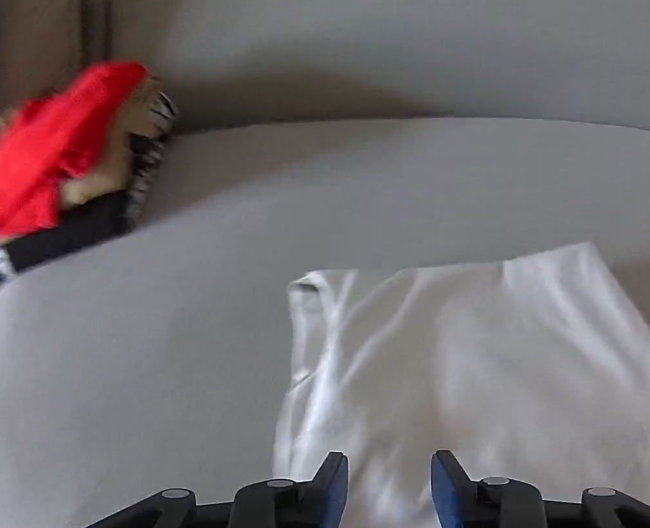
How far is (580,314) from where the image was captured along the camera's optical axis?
10.10 inches

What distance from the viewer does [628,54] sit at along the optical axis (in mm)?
473

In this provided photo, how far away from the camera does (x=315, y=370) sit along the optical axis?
0.804 ft

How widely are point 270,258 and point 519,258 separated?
0.174 m

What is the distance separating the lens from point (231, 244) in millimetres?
367

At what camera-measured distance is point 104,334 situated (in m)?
0.307

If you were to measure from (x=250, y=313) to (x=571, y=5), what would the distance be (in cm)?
52.4

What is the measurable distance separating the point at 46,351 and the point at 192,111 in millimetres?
403

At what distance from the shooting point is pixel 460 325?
0.838 ft

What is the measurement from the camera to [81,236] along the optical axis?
0.403 m

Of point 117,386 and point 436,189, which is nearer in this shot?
point 117,386

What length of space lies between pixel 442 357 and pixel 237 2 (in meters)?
0.536

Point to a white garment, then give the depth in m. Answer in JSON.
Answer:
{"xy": [485, 364], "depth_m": 0.230}

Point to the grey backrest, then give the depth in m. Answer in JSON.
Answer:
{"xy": [434, 28], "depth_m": 0.521}

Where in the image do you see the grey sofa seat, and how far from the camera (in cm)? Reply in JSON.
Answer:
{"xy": [136, 359], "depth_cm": 28.3}

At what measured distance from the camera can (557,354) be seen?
23.4 centimetres

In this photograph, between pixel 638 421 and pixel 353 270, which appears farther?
pixel 353 270

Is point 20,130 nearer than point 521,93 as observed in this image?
Yes

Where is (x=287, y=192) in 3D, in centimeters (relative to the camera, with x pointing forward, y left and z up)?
(41.8, 3.3, 6.3)

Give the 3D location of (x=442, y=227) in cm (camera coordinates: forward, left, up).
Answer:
(35.4, -8.8, 2.9)
